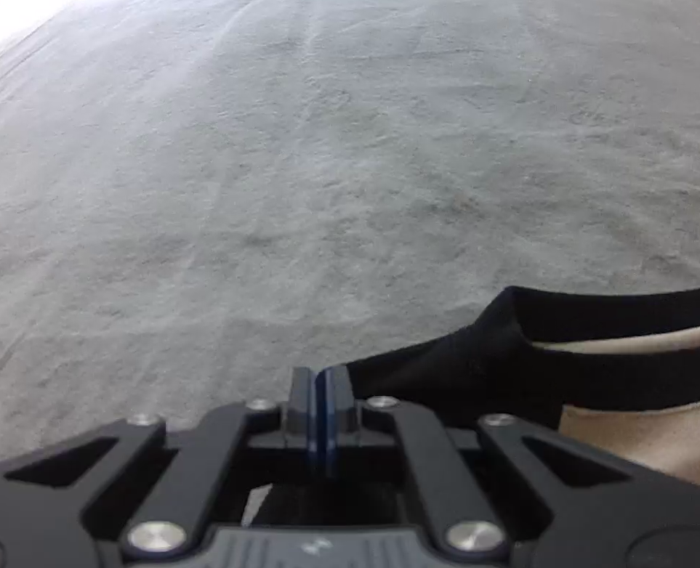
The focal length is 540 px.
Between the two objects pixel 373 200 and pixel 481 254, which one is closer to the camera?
pixel 481 254

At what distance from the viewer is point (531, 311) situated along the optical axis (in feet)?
0.58

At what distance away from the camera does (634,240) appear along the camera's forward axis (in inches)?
8.41

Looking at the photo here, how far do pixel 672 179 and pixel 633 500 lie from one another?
0.736 ft

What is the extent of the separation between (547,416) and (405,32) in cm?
33.7

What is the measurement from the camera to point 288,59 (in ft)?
1.26

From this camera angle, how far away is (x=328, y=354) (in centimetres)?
19.7

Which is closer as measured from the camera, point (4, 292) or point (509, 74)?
point (4, 292)

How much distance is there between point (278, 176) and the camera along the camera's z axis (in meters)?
0.28

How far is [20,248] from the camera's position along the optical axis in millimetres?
271

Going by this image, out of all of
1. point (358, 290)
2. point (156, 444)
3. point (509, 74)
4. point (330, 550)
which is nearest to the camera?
point (330, 550)

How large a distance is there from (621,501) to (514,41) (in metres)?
0.37

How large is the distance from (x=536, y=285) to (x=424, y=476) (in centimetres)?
14.6

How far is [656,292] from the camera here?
19.4 centimetres

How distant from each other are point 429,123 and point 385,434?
230 mm

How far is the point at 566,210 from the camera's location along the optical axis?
9.14 inches

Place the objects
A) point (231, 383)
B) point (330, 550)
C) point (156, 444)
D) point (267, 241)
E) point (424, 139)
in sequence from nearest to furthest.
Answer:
point (330, 550) < point (156, 444) < point (231, 383) < point (267, 241) < point (424, 139)

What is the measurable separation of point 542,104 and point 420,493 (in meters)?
0.28

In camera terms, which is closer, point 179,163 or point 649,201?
point 649,201

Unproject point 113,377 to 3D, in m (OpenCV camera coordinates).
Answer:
(-0.094, 0.038, 0.201)

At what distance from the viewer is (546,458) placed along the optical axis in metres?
0.09

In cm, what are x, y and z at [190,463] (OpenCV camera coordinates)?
(-2.4, 2.8, 7.9)

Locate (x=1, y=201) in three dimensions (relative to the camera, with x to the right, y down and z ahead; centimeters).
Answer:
(-23.4, -5.3, 31.0)
